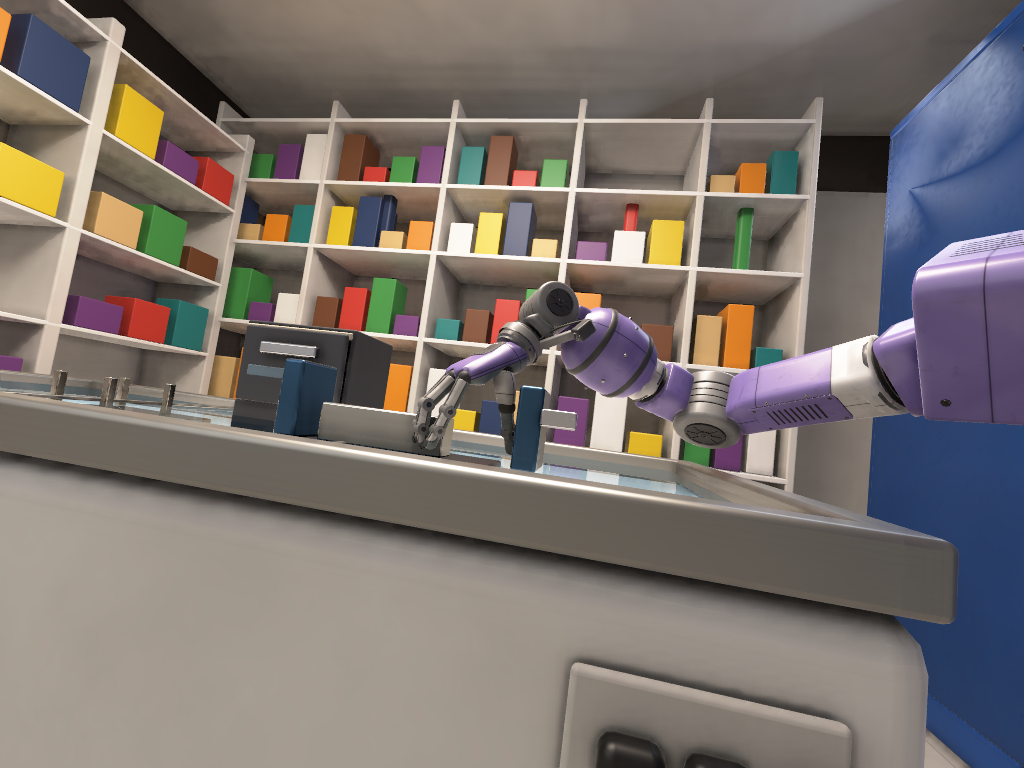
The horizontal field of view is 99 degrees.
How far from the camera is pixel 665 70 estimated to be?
253.5cm

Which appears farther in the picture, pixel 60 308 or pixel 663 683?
pixel 60 308

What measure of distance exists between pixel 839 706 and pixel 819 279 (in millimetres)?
3208

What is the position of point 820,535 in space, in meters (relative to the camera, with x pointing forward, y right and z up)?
(0.272, 0.192, -0.094)

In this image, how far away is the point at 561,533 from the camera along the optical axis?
0.982 ft

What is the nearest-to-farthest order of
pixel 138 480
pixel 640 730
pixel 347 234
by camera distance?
pixel 640 730 < pixel 138 480 < pixel 347 234

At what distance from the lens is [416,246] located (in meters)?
2.572

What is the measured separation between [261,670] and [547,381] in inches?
79.41

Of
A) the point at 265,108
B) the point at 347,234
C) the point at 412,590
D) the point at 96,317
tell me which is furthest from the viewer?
the point at 265,108

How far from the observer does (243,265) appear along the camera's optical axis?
10.322 feet

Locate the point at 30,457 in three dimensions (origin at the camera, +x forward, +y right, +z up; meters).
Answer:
(0.407, -0.447, -0.068)

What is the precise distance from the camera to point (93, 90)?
194.3cm

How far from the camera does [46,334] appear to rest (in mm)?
1861

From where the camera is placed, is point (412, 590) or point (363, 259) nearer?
point (412, 590)

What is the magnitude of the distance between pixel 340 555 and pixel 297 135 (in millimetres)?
3358

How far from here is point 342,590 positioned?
1.056ft

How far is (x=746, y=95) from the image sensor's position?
2.637 meters

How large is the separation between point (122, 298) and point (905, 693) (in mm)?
3003

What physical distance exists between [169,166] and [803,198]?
3.240m

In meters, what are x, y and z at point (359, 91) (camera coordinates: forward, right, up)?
(3.036, -1.056, 2.025)

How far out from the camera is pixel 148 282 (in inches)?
106.41

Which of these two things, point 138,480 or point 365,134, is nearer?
point 138,480

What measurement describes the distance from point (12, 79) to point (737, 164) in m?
3.375
